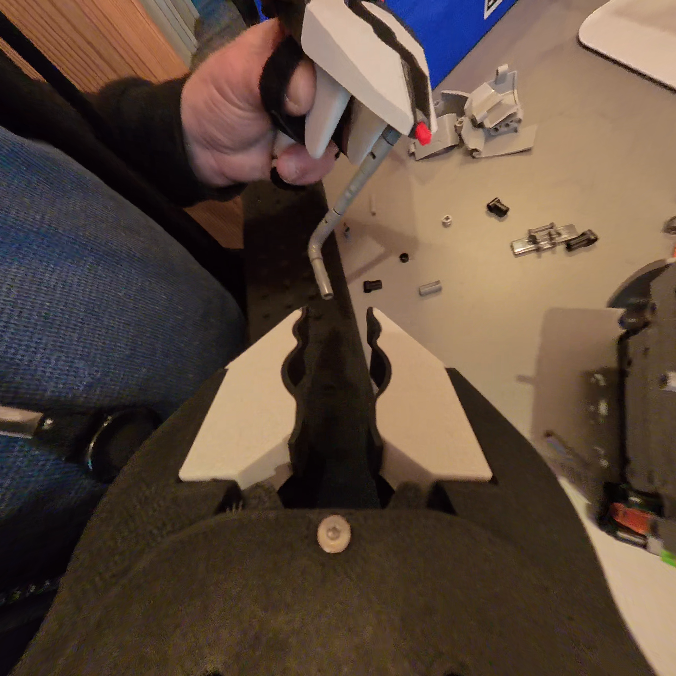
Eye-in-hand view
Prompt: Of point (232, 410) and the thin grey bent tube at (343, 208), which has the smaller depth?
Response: point (232, 410)

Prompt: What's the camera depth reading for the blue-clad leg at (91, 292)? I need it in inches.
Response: 5.9

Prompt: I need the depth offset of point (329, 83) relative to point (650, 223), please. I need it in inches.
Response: -1.8

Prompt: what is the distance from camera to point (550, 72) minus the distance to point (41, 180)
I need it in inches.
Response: 3.8

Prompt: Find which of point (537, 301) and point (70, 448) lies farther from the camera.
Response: point (537, 301)

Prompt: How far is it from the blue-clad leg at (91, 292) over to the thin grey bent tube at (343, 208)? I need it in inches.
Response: 5.7

